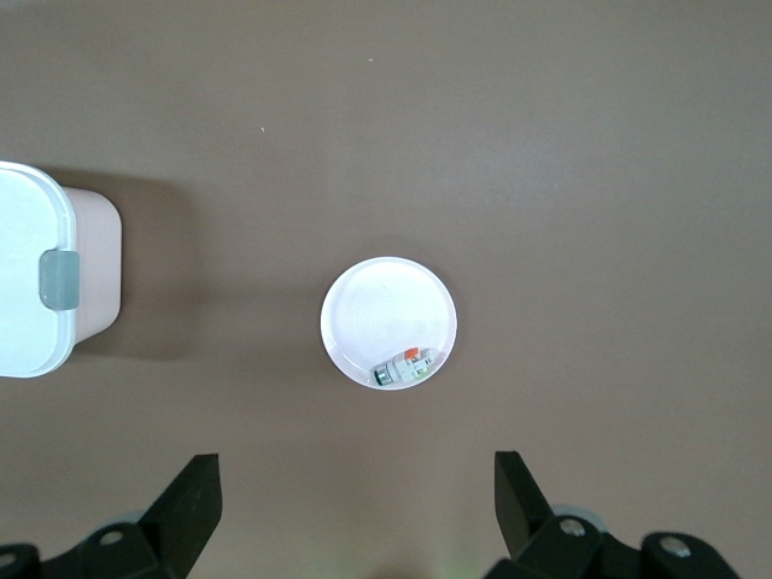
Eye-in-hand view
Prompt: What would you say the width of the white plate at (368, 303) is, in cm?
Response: The white plate at (368, 303) measures 18.5 centimetres across.

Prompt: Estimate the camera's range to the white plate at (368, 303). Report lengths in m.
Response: The white plate at (368, 303) has a depth from the camera of 0.639 metres.

